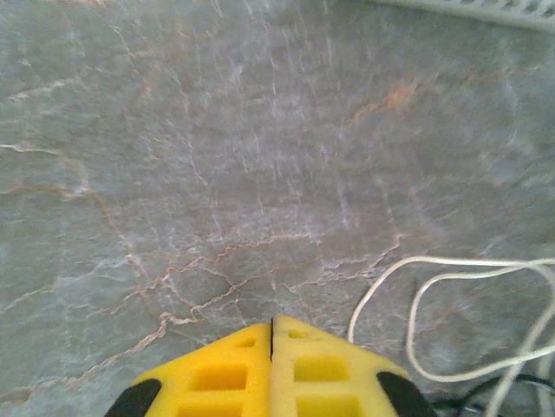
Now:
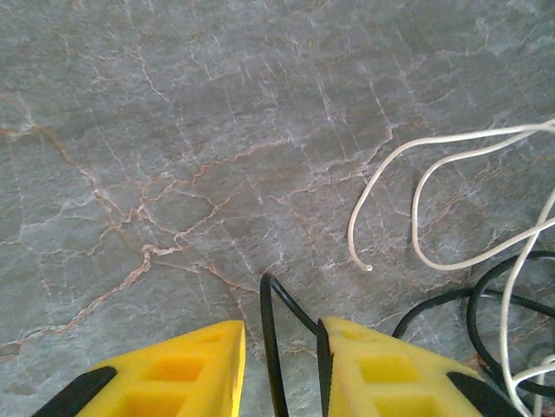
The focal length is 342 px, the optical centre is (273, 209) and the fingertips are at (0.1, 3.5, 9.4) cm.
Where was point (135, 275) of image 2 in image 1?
[149, 340]
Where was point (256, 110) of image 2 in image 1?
[281, 204]
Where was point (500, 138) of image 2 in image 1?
[493, 268]
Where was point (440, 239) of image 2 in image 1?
[432, 346]
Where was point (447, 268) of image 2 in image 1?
[436, 378]
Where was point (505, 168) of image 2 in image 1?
[497, 289]
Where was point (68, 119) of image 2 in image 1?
[118, 188]
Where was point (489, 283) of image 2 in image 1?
[475, 398]
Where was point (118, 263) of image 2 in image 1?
[136, 326]
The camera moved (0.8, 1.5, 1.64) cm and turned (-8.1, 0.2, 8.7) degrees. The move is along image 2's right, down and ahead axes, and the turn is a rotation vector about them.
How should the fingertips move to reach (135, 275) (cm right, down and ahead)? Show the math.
Match in image 1: (149, 340)
Lens distortion: small
Without the rotation = (149, 340) rotated by (8.1, -0.2, -8.7) degrees = (170, 304)
Disparity in x = 170 - 135 = 35 px
Pixels from centre = 170 - 273 = -103 px
Depth = (focal length * move right - pixels from centre * move ahead) / disparity = (342 * 0.8 - (-103) * 1.64) / 35 = (273.6 - (-168.92)) / 35 = 442.52 / 35 = 12.6 cm
Right of the camera = (x - centre x) * depth / focal length = (135 - 273) * 12.6 / 342 = -5.1 cm
Down from the camera = (y - centre y) * depth / focal length = (275 - 209) * 12.6 / 342 = 2.4 cm
Offset = (right, down, depth) - fingertips = (-5.1, 2.4, 12.6) - (0.1, 3.5, 9.4) = (-5.2, -1.1, 3.2) cm
Between the fingers? no
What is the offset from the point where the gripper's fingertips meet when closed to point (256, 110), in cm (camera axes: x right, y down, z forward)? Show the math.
Match in image 1: (281, 204)
Lens distortion: small
Without the rotation = (281, 204) rotated by (8.1, -0.2, -8.7) degrees = (275, 154)
Disparity in y = 154 - 110 = 44 px
Pixels from centre = 154 - 209 = -55 px
Depth = (focal length * move down - pixels from centre * move ahead) / disparity = (342 * 1.5 - (-55) * 1.64) / 44 = (513 - (-90.2)) / 44 = 603.2 / 44 = 13.7 cm
Right of the camera = (x - centre x) * depth / focal length = (256 - 273) * 13.7 / 342 = -0.7 cm
Down from the camera = (y - centre y) * depth / focal length = (110 - 209) * 13.7 / 342 = -4.0 cm
Offset = (right, down, depth) - fingertips = (-0.7, -4.0, 13.7) - (0.1, 3.5, 9.4) = (-0.8, -7.5, 4.3) cm
Between the fingers? no
